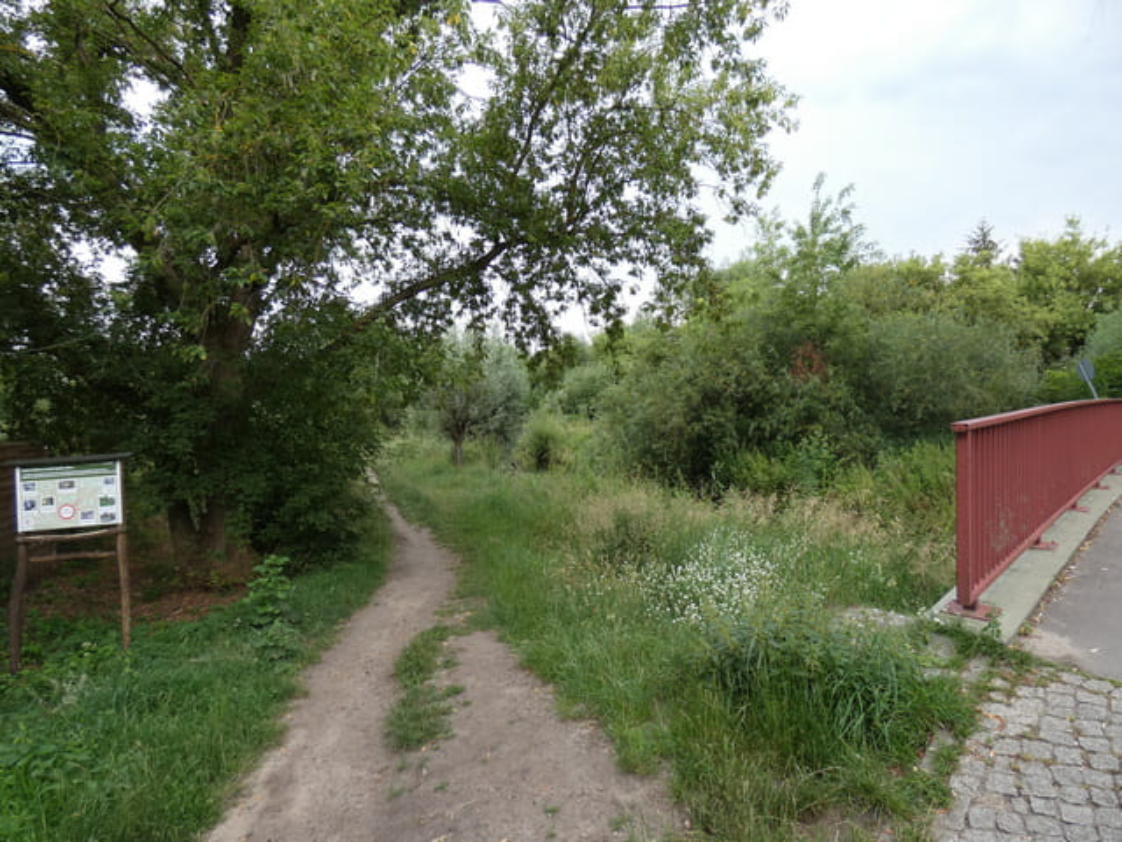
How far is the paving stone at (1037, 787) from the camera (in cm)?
255.3
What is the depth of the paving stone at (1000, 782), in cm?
257.9
